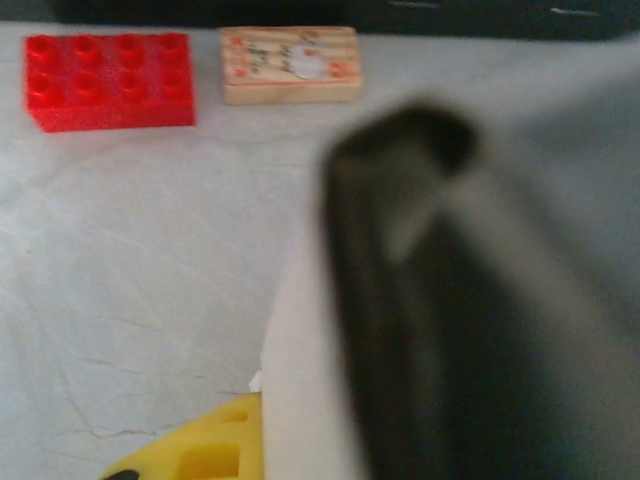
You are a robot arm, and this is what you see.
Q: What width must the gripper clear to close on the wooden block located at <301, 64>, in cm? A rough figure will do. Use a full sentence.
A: For the wooden block located at <301, 64>, the width is 3cm.
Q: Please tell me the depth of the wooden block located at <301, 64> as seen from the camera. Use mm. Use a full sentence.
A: From where the picture was taken, the wooden block located at <301, 64> is about 187mm away.
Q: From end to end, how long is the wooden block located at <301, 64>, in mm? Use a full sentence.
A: From one end to the other, the wooden block located at <301, 64> is roughly 59mm.
